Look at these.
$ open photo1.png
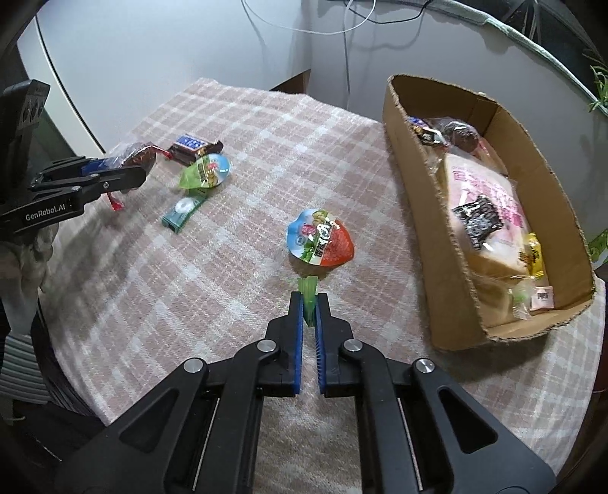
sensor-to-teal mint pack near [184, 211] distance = 182 mm
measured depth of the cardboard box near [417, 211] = 155 mm
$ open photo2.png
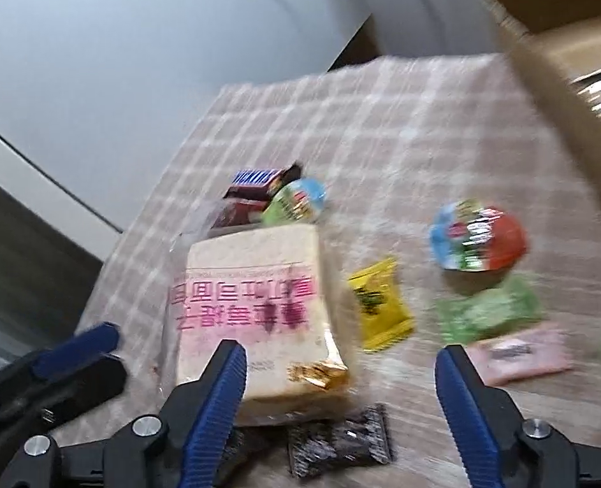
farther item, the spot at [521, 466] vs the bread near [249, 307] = The bread near [249, 307]
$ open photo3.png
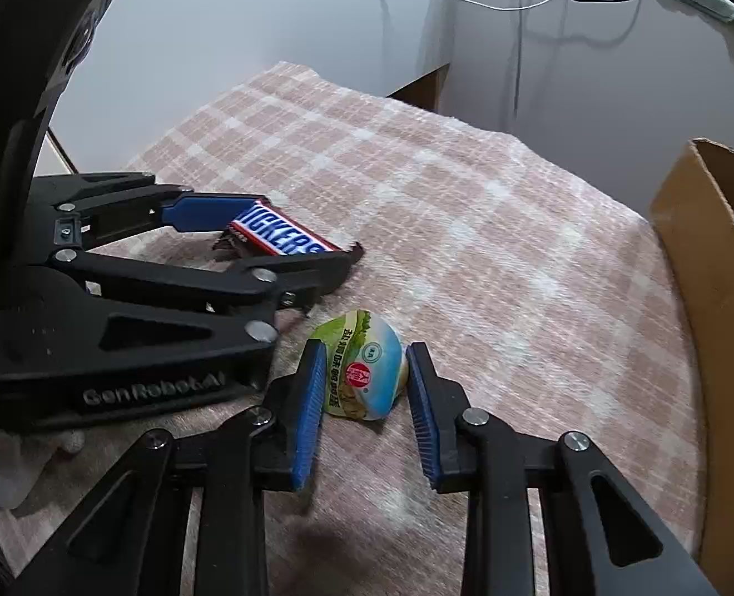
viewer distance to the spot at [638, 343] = 121 mm
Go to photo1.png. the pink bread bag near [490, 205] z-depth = 117 mm
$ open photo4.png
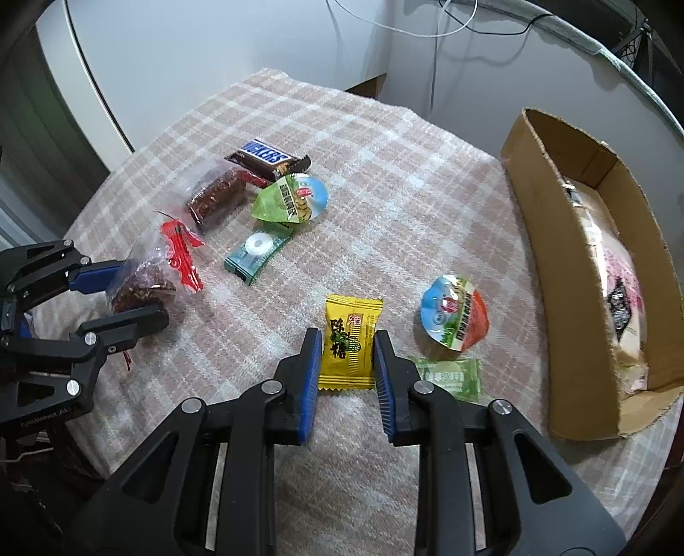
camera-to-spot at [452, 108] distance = 514 mm
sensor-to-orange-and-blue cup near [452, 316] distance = 123 mm
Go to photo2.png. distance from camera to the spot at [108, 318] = 336 mm
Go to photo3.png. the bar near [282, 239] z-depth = 137 mm
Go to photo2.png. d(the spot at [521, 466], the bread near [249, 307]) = 135 mm
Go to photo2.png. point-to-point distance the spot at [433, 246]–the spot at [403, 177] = 68 mm
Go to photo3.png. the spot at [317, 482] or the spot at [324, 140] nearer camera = The spot at [317, 482]
